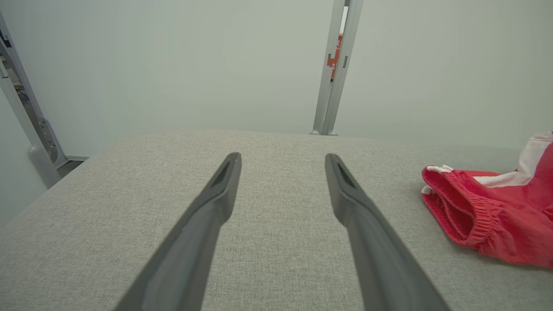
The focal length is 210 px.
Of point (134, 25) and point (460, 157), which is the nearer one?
point (460, 157)

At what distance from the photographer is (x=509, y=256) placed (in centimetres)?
19.4

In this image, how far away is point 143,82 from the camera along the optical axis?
674 mm

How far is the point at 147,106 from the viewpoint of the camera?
2.348 ft

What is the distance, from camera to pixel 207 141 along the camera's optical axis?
39.8 cm

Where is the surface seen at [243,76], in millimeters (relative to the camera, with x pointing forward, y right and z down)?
(675, -108, -232)

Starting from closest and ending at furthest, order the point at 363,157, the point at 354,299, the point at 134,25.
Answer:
the point at 354,299, the point at 363,157, the point at 134,25

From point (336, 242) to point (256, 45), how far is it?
59.3cm

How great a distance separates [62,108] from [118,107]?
0.675 feet

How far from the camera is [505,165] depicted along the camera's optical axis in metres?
0.40

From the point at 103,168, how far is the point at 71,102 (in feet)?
2.01

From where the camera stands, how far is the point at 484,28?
1.999ft

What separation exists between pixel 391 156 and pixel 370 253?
0.37 meters

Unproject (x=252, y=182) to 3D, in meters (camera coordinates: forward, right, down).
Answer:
(0.295, -0.034, 0.047)

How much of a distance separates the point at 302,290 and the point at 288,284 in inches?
0.49

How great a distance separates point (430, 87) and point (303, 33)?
0.47 metres

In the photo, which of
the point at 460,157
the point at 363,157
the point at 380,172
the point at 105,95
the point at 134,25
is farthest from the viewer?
the point at 105,95

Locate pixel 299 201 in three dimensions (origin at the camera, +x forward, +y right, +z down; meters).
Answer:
(0.268, 0.028, 0.068)

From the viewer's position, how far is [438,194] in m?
0.26

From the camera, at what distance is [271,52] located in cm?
64.0

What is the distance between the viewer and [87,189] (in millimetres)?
275

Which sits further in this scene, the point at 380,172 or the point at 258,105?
the point at 258,105

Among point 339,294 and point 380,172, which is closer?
point 339,294
